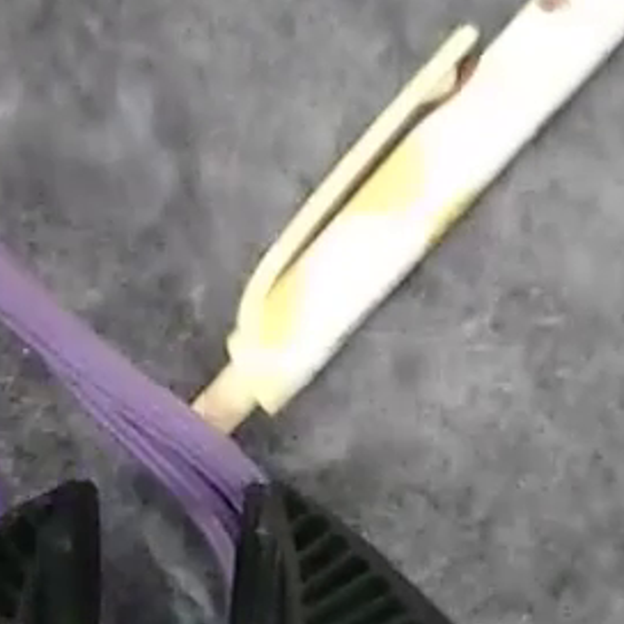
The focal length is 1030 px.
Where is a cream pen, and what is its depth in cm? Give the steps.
Position in the image: (471, 108)
Opposite edges: (386, 110), (477, 193)
Span in pixels = √((477 - 386)² + (193 - 110)²) = 123 px
Actual span ≈ 1.5 cm
Distance from the camera = focal length × actual span / span in pixels = 1030 × 1.5 / 123 = 12.6 cm
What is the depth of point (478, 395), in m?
0.131
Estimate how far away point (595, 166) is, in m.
0.129
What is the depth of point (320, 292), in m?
0.125
